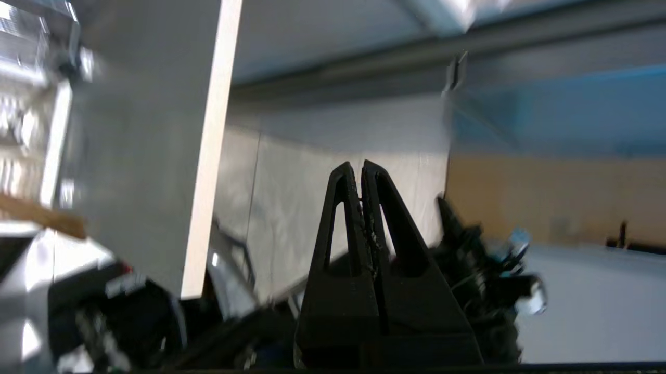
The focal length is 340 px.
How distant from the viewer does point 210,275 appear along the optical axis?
2.776ft

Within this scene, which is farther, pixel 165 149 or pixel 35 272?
pixel 35 272

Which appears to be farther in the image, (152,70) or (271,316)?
(271,316)

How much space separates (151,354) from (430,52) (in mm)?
842

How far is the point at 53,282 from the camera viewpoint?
0.633m

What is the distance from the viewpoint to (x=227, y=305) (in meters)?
0.841

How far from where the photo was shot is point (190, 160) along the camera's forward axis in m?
0.266

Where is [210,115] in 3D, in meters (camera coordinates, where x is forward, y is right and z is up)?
(0.263, -0.094, 0.059)

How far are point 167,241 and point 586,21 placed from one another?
1.746ft

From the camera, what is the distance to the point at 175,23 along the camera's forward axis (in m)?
0.306

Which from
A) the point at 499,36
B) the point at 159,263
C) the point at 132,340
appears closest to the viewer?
the point at 159,263

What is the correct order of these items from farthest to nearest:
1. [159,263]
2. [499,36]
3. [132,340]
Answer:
[132,340]
[499,36]
[159,263]

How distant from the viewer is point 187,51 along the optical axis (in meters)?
0.287

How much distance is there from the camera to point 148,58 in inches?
13.10

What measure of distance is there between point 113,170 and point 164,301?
51.0 centimetres

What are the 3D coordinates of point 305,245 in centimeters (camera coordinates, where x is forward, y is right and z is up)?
(155.0, -12.1, -24.8)

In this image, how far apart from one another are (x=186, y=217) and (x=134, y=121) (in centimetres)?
14.8

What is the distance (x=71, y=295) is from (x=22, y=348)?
0.101 metres

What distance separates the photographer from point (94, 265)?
679mm

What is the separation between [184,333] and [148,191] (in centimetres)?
59.0

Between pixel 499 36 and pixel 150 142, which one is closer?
pixel 150 142

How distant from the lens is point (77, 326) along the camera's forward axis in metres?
0.657

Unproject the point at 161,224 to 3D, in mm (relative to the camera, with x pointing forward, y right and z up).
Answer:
(286, -145, -28)
